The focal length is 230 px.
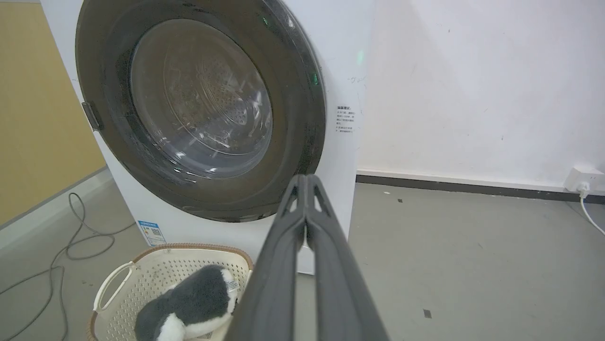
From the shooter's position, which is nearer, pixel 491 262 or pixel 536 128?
pixel 491 262

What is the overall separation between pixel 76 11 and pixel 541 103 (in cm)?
124.2

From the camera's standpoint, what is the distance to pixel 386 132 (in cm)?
87.5

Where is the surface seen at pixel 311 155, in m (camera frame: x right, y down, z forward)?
(0.018, -0.025, 0.388)

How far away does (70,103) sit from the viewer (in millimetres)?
884

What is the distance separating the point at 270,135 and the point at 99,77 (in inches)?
13.52

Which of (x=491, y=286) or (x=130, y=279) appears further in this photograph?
(x=491, y=286)

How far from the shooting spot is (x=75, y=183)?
0.954m

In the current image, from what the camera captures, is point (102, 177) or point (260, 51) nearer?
point (260, 51)

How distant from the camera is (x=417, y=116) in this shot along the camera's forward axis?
820 mm

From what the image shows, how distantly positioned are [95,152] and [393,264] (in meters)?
1.308

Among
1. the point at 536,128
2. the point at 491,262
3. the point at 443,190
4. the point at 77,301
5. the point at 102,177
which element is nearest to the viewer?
the point at 77,301

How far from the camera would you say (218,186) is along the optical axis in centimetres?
50.1

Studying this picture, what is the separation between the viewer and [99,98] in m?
0.438

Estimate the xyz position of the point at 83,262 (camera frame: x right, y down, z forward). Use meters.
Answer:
(-0.696, 0.292, 0.705)

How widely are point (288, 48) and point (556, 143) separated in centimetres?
103.5

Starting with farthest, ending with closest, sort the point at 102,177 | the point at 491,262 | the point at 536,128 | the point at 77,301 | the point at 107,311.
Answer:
the point at 102,177, the point at 536,128, the point at 491,262, the point at 77,301, the point at 107,311

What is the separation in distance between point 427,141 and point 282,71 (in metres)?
0.728

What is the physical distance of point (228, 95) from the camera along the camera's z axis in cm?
45.8

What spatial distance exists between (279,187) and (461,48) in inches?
28.08

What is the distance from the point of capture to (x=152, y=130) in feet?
1.652

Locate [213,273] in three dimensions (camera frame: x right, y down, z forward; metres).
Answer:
(-0.202, 0.237, 0.532)

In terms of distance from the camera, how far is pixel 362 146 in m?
0.926
